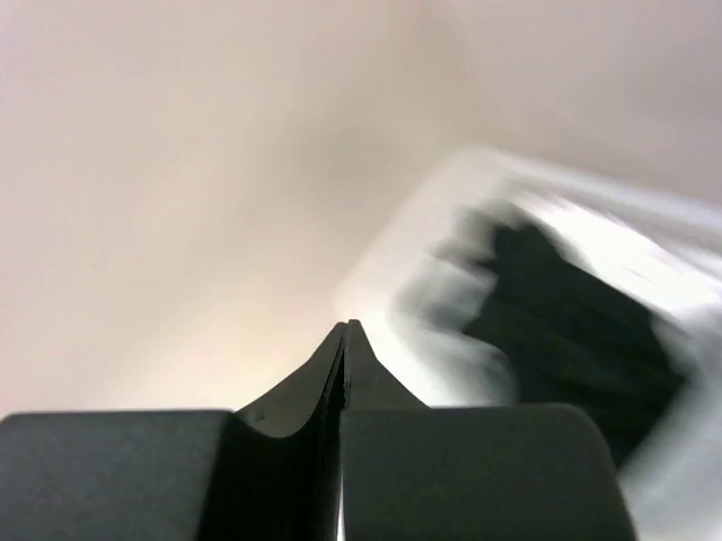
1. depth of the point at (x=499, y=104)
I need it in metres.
Close to 0.441 m.
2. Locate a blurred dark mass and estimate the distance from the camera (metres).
(x=570, y=327), 0.363 m
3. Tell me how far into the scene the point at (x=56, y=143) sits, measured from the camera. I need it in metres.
It's about 0.367 m away.
